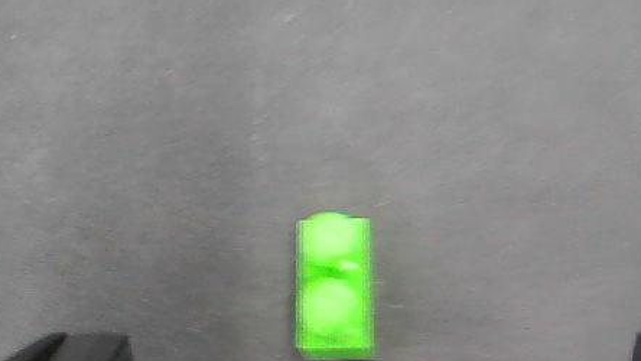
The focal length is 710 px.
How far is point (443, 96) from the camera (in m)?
0.414
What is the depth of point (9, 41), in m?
0.441
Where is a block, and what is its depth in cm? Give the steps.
Pixel: (337, 289)
Opposite edges: (334, 211), (334, 358)
Size in pixels = 358 - 211 = 147 px
Actual size ≈ 7.0 cm
Depth = focal length × actual size / size in pixels = 710 × 7.0 / 147 = 33.8 cm
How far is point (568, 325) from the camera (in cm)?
35.9
